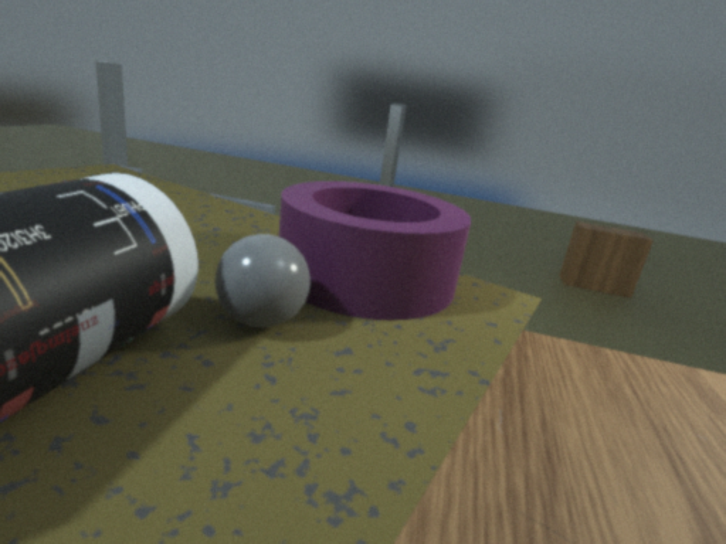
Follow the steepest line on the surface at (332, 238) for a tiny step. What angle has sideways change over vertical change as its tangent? approximately 0 degrees
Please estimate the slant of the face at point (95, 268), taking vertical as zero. approximately 26 degrees
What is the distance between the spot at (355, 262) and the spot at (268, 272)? approximately 5 centimetres
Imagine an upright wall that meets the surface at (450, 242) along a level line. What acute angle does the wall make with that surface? approximately 0 degrees
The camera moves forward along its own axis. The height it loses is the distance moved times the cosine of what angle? approximately 68 degrees
